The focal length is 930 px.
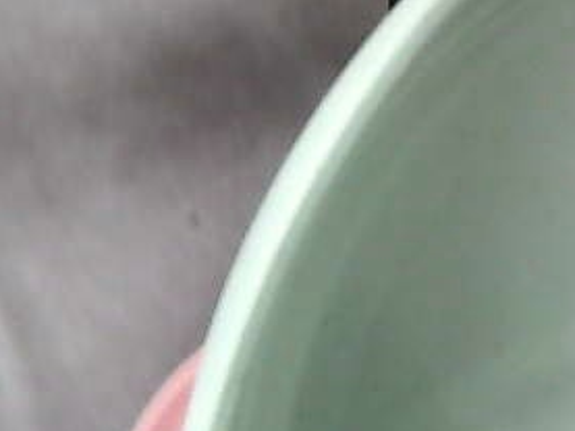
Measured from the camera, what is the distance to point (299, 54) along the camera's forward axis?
0.483 m

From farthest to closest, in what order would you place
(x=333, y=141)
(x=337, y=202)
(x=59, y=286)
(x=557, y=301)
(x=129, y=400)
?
(x=59, y=286)
(x=129, y=400)
(x=557, y=301)
(x=337, y=202)
(x=333, y=141)

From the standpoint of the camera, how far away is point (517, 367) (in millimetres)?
166

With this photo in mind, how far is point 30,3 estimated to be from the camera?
20.35 inches

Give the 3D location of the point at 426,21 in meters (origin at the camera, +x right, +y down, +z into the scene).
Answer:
(0.014, -0.019, 0.098)

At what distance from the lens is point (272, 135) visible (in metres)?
0.462

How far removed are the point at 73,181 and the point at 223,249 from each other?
87 mm

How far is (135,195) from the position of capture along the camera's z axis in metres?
0.453

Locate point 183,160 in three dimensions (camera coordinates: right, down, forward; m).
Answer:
(-0.051, -0.027, 0.460)

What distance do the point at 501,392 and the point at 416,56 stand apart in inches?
3.34

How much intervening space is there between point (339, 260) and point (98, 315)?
0.999ft

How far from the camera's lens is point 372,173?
135mm

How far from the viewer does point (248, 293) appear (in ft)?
0.313

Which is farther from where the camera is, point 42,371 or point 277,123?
point 277,123

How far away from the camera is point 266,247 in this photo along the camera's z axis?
0.312 ft

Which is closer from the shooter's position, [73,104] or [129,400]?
[129,400]

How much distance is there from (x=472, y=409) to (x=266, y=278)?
0.269 ft

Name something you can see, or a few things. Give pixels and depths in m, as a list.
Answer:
- green plate (538,398): 0.171 m
